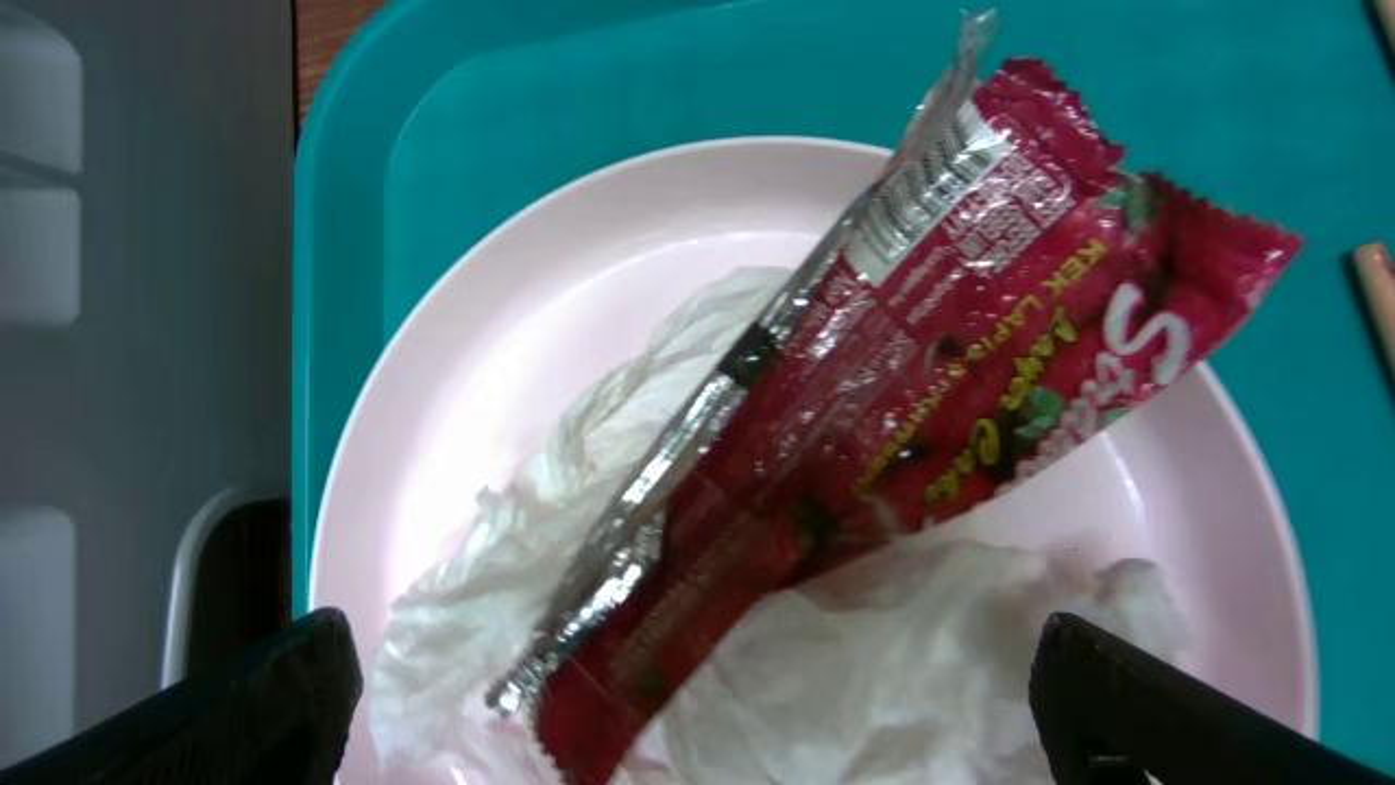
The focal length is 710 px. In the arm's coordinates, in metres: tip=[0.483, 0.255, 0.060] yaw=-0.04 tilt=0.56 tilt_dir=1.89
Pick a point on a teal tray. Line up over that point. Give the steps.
Teal tray: at (487, 97)
Spot straight below the gripper: (724, 607)
Error right in the image: about -0.066 m
Error up in the image: about 0.114 m
Image right, in the arm's axes = (cos(yaw), sin(yaw)) = (cos(-0.04), sin(-0.04)) = (0.999, -0.040)
Image up, in the arm's axes = (-sin(yaw), cos(yaw)) = (0.040, 0.999)
Move = error right * image right + error up * image up = -0.066 * (0.999, -0.040) + 0.114 * (0.040, 0.999) = (-0.061, 0.117) m
Goal = tip + move = (0.483, 0.255) + (-0.061, 0.117) = (0.422, 0.372) m
Distance to move = sqrt((-0.061)^2 + 0.117^2) = 0.132 m
Lined up to begin with (within 0.02 m)? 0.132 >= 0.02, so no
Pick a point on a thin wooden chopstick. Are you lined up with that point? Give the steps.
Thin wooden chopstick: at (1374, 258)
Spot straight below the gripper: (724, 607)
Error right in the image: about 0.117 m
Error up in the image: about 0.063 m
Image right, in the arm's axes = (cos(yaw), sin(yaw)) = (cos(-0.04), sin(-0.04)) = (0.999, -0.040)
Image up, in the arm's axes = (-sin(yaw), cos(yaw)) = (0.040, 0.999)
Move = error right * image right + error up * image up = 0.117 * (0.999, -0.040) + 0.063 * (0.040, 0.999) = (0.119, 0.058) m
Goal = tip + move = (0.483, 0.255) + (0.119, 0.058) = (0.602, 0.313) m
Distance to move = sqrt(0.119^2 + 0.058^2) = 0.132 m
Lined up (within 0.02 m)? 0.132 >= 0.02, so no
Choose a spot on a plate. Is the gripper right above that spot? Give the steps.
Plate: at (546, 308)
Spot straight below the gripper: (724, 607)
Error right in the image: about -0.044 m
Error up in the image: about 0.058 m
Image right, in the arm's axes = (cos(yaw), sin(yaw)) = (cos(-0.04), sin(-0.04)) = (0.999, -0.040)
Image up, in the arm's axes = (-sin(yaw), cos(yaw)) = (0.040, 0.999)
Move = error right * image right + error up * image up = -0.044 * (0.999, -0.040) + 0.058 * (0.040, 0.999) = (-0.042, 0.060) m
Goal = tip + move = (0.483, 0.255) + (-0.042, 0.060) = (0.441, 0.315) m
Distance to move = sqrt((-0.042)^2 + 0.060^2) = 0.073 m
Lined up (within 0.02 m)? 0.073 >= 0.02, so no
